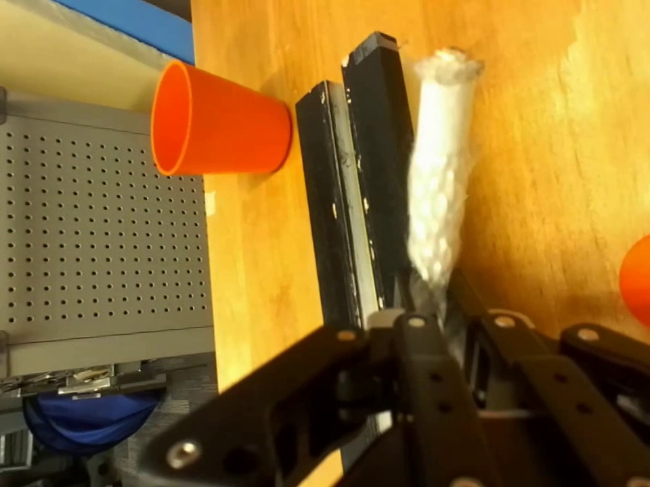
(1) Estimate the camera's range to the spot at (98, 86). (in metres) No need to be exact.
Solution: About 1.23 meters
(2) Estimate the camera's range to the spot at (451, 240). (in metres) No need to be exact.
Solution: About 0.16 meters
(3) Estimate the camera's range to the spot at (214, 205). (in metres) No need to be exact.
Solution: About 0.49 meters
(4) Estimate the camera's range to the spot at (505, 263). (in metres) No need to be exact.
Solution: About 0.23 meters
